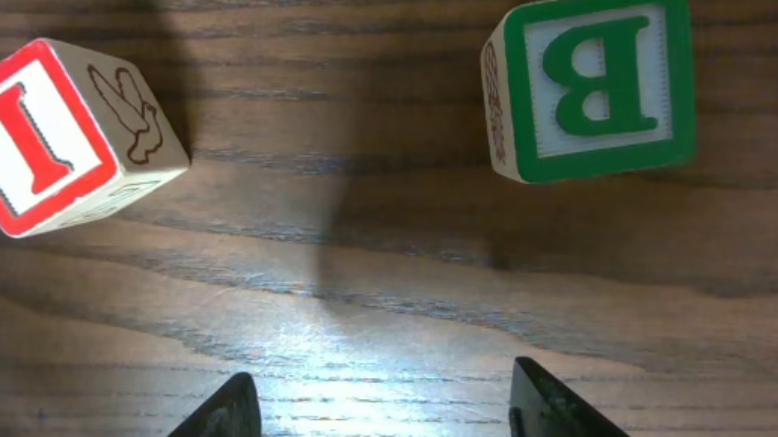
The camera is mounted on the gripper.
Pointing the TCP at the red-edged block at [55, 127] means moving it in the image up.
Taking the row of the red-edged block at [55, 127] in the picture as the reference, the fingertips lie below it.
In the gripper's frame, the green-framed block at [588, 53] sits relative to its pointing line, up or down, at 0.064 m up.
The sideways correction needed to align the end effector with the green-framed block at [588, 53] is 0.037 m to the right.
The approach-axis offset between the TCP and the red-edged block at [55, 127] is 0.021 m.
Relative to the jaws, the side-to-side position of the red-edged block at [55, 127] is 0.060 m to the left.
